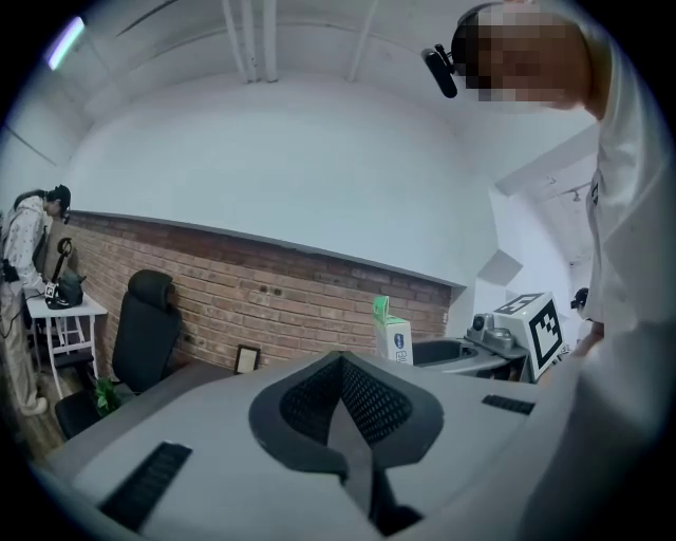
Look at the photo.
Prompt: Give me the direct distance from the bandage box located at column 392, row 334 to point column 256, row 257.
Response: 0.821 m

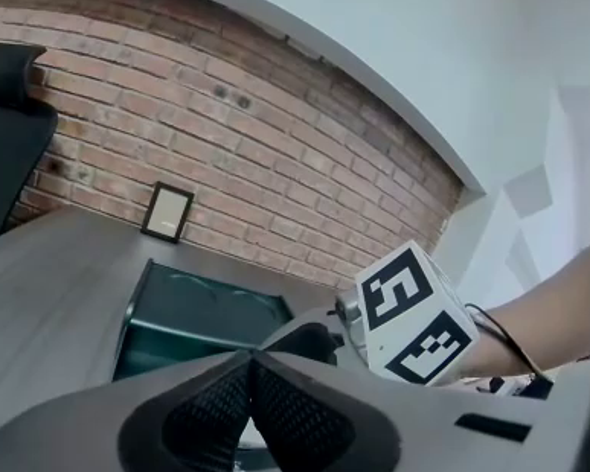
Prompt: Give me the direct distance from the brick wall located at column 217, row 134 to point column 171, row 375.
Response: 0.661 m

